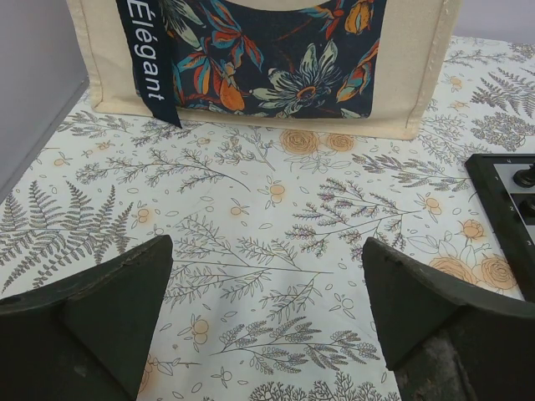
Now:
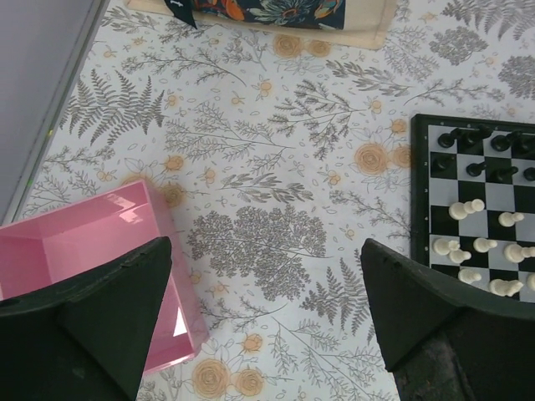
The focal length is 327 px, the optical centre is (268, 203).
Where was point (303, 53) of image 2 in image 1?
[321, 148]
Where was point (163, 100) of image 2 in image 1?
[130, 216]
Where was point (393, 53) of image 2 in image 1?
[432, 142]
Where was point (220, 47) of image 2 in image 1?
[212, 146]
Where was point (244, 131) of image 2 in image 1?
[252, 253]
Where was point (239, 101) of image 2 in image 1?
[241, 211]
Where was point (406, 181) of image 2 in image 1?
hidden
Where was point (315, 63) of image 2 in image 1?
[338, 159]
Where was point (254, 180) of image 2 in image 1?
[275, 331]
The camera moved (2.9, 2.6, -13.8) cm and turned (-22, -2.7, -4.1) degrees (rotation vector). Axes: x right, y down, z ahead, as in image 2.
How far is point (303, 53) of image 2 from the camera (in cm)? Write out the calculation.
Same point in image 1: (321, 148)
Lens distortion: small
With the camera's turn undone = (321, 148) rotated by (22, 2.7, 4.1) degrees = (356, 7)
Disparity in x = 356 − 303 = 53 px
Pixels from centre = 356 − 268 = 88 px
Depth = (focal length × move right − pixels from centre × move ahead) / disparity = (327 × 2.9 − 88 × (-13.8)) / 53 = (948.3 − (-1214.4)) / 53 = 2162.7 / 53 = 40.8 cm
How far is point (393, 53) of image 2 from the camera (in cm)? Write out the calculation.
Same point in image 1: (432, 142)
Lens distortion: small
With the camera's turn undone = (432, 142) rotated by (22, 2.7, 4.1) degrees = (490, 6)
Disparity in x = 490 − 393 = 97 px
Pixels from centre = 490 − 268 = 222 px
Depth = (focal length × move right − pixels from centre × move ahead) / disparity = (327 × 2.9 − 222 × (-13.8)) / 97 = (948.3 − (-3063.6)) / 97 = 4011.9 / 97 = 41.4 cm
